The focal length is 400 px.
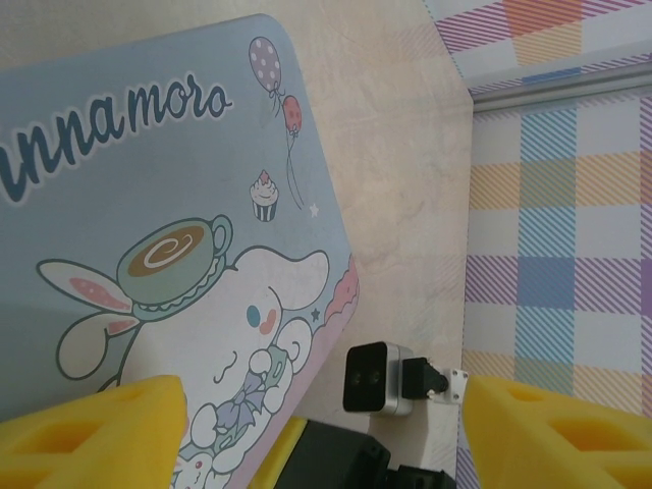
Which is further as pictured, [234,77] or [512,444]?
[234,77]

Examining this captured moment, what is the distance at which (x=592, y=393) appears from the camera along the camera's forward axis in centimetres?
63.1

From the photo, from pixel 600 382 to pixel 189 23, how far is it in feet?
2.44

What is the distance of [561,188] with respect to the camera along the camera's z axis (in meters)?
0.69

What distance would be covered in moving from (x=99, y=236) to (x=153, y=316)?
24mm

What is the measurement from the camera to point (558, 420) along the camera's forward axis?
70 mm

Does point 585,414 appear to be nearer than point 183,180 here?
Yes

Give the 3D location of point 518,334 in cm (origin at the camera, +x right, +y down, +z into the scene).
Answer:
(34.8, 15.6, 69.8)

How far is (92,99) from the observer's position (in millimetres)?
84

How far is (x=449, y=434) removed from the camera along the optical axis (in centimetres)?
62.3

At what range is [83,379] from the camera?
84 mm

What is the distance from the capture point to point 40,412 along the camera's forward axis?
0.235 ft

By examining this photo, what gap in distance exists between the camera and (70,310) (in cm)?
8.1

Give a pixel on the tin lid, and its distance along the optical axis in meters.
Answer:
(153, 204), 0.097 meters

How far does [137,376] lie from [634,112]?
2.719ft

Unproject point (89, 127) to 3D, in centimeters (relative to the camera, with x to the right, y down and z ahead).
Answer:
(-4.9, -2.5, 8.4)

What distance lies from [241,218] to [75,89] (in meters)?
0.06

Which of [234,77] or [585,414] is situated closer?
[585,414]
